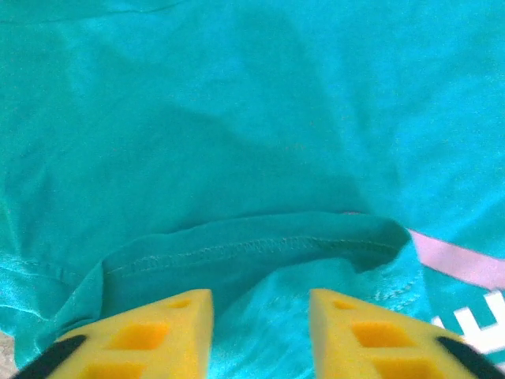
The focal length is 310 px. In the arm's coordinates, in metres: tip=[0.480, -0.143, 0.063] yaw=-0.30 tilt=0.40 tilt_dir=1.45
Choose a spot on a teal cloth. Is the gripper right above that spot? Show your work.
Teal cloth: pixel (190, 142)
Where the gripper would land: (266, 272)
Error right in the picture ≈ -0.032 m
Error up in the picture ≈ 0.053 m
Picture right, in the arm's axes = (cos(yaw), sin(yaw)) = (cos(-0.30), sin(-0.30)) = (0.955, -0.296)
Picture up, in the arm's axes = (-sin(yaw), cos(yaw)) = (0.296, 0.955)
Move = error right · picture right + error up · picture up = -0.032 · (0.955, -0.296) + 0.053 · (0.296, 0.955) = (-0.015, 0.060) m
Target = tip + move = (0.480, -0.143) + (-0.015, 0.060) = (0.465, -0.083) m
Length of the move = √((-0.015)² + 0.060²) = 0.062 m
Lined up (within 0.02 m)? 0.062 ≥ 0.02, so no
